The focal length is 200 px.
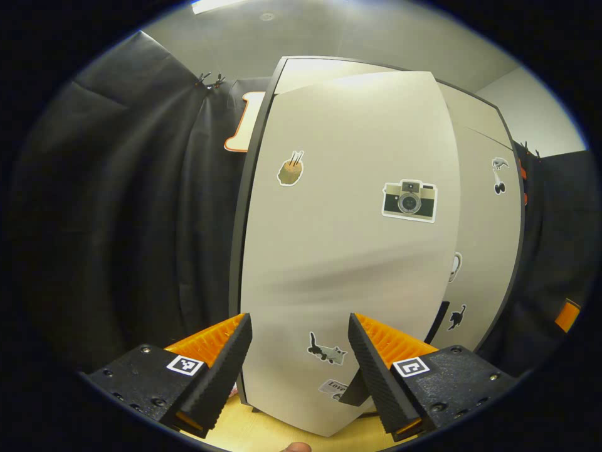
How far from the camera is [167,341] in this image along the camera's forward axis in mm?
523

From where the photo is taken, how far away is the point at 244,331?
0.118 metres

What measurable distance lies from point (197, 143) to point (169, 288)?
71.0cm

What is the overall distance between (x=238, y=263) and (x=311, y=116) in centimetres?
27.1

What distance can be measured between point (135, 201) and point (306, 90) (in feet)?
1.943

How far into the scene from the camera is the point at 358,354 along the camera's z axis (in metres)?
0.100

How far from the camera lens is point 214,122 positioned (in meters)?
0.758

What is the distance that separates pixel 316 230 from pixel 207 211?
680 millimetres

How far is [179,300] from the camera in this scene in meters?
0.674

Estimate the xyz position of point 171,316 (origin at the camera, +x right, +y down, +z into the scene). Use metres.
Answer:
(-0.516, 0.403, 0.598)

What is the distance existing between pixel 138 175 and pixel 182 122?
1.204ft

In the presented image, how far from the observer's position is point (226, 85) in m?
0.767

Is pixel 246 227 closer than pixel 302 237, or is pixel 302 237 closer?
pixel 302 237

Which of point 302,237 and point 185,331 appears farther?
point 185,331

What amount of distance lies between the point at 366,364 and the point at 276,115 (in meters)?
0.362

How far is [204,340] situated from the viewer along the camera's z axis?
9.0cm

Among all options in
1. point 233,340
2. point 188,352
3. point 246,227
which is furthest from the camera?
point 246,227

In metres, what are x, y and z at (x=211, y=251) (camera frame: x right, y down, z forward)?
(-0.374, 0.119, 0.768)

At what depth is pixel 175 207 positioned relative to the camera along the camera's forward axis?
68.7cm

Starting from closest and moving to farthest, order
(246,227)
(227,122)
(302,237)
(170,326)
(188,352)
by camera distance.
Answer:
(188,352) < (302,237) < (246,227) < (170,326) < (227,122)

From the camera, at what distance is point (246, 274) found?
0.954 ft

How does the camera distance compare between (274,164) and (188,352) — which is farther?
(274,164)

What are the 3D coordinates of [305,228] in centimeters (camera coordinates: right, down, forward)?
(0.5, 0.3, 23.7)
